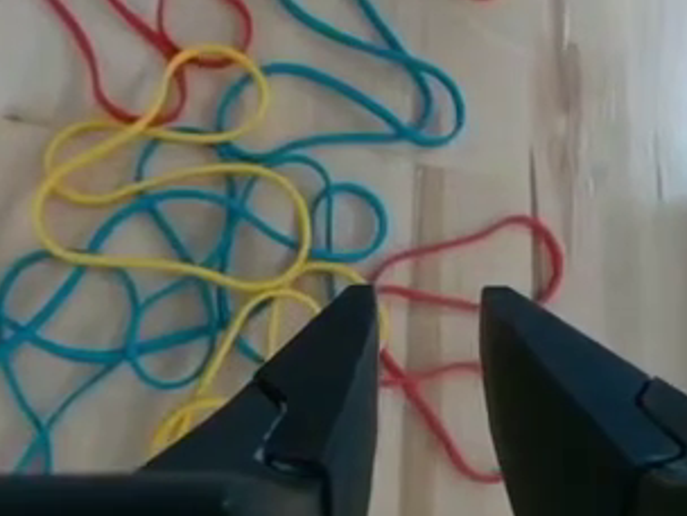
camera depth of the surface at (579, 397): 7.3 cm
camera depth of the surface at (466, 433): 22.1 cm
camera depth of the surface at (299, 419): 6.7 cm
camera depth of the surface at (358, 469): 7.4 cm
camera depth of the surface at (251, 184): 21.7 cm
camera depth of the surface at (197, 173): 21.1 cm
